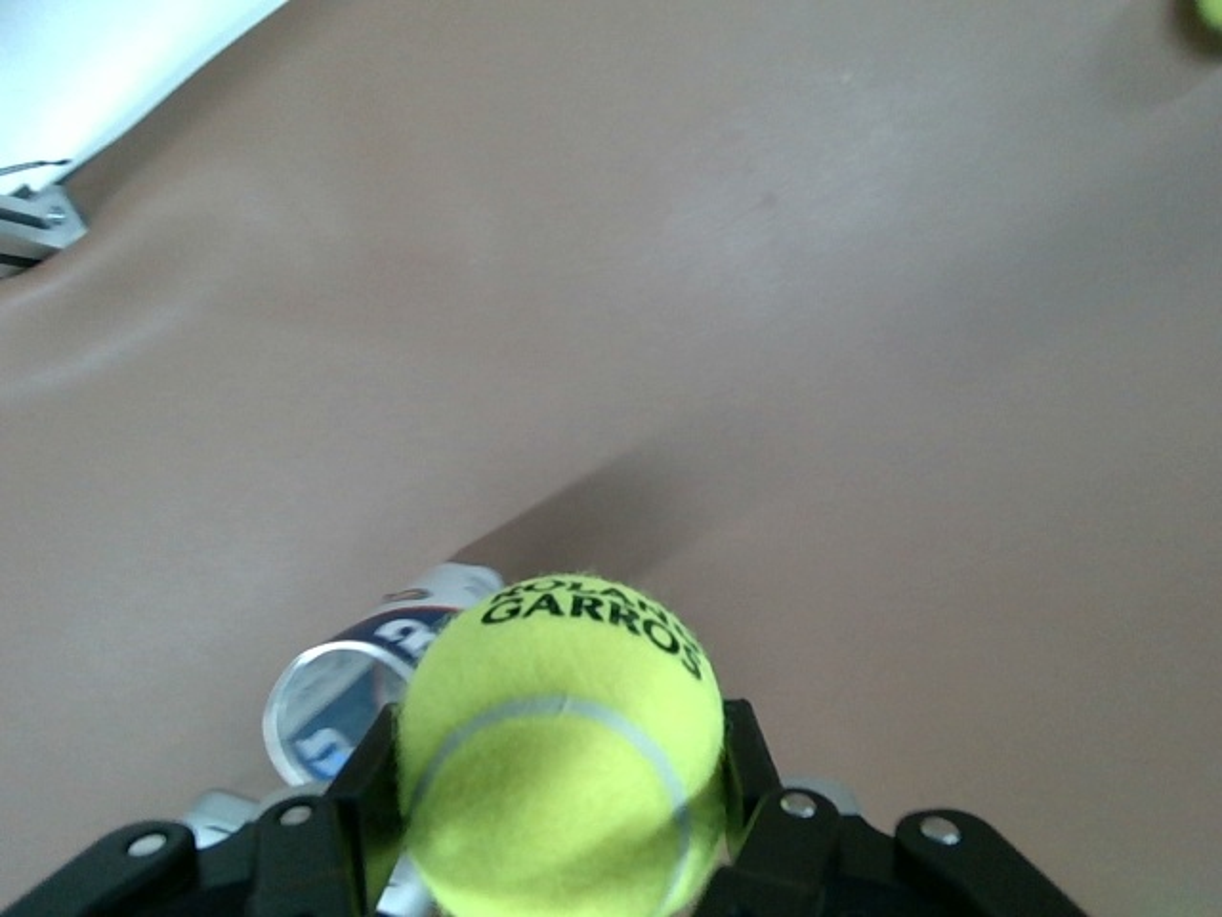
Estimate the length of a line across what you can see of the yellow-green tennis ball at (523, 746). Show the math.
Actual span ~ 5.6 cm
Opposite edges: (400, 746), (720, 746)
Apparent span = 720 - 400 = 320 px
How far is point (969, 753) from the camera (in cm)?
53.6
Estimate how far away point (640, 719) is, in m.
0.120
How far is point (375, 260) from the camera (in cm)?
50.6
